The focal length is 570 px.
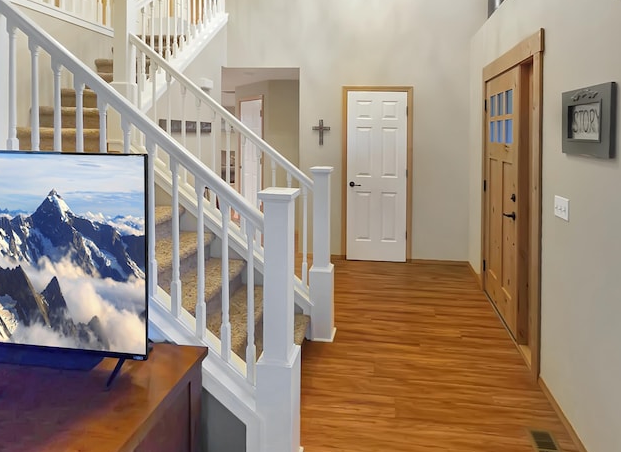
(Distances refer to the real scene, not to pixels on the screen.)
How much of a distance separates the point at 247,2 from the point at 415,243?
11.1 feet

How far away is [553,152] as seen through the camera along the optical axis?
3.06m

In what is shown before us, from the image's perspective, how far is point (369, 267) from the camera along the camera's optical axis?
6.31 m

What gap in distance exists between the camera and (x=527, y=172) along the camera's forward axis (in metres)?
3.87

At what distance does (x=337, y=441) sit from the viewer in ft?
8.60

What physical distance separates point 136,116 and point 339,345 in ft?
7.21

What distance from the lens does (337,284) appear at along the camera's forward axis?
5563 mm

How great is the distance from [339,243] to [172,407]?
4.76m

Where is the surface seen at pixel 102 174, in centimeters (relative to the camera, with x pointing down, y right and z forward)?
(-17, -68, 188)

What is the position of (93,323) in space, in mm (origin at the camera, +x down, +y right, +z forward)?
(322, -716, 1882)

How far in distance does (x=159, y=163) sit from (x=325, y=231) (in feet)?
4.11

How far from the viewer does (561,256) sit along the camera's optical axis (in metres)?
2.90

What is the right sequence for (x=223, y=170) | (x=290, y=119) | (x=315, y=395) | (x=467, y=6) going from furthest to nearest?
(x=223, y=170) > (x=290, y=119) > (x=467, y=6) > (x=315, y=395)

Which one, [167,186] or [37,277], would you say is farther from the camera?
[167,186]

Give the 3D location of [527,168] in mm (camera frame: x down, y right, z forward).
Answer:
(-388, 1465, 3871)

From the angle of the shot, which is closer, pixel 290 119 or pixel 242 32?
pixel 242 32

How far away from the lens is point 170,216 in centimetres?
359

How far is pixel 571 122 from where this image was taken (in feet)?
8.95

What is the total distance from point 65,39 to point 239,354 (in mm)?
3436

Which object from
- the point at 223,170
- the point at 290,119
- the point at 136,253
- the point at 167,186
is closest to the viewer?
the point at 136,253

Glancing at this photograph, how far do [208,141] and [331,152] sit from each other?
160 cm

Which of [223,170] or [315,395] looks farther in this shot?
[223,170]

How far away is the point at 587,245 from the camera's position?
2.54 m
